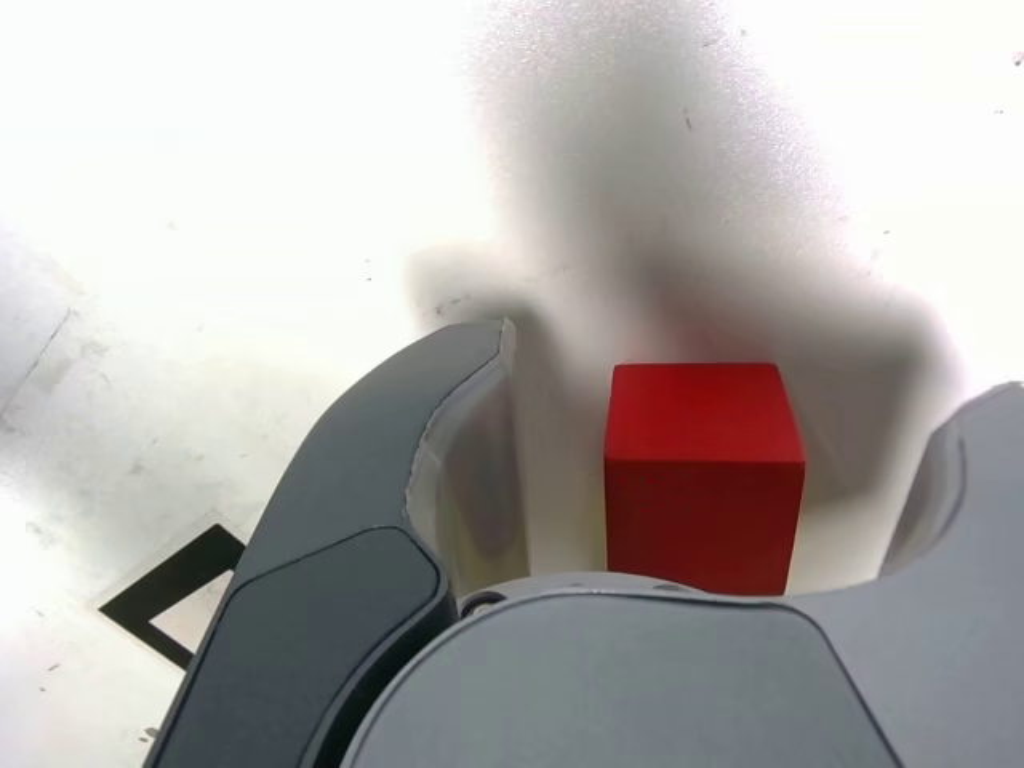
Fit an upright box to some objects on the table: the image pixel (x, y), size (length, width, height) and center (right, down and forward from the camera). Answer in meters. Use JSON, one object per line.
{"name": "red cube", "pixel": [704, 464], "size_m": [0.039, 0.034, 0.043], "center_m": [0.043, 0.019, 0.147]}

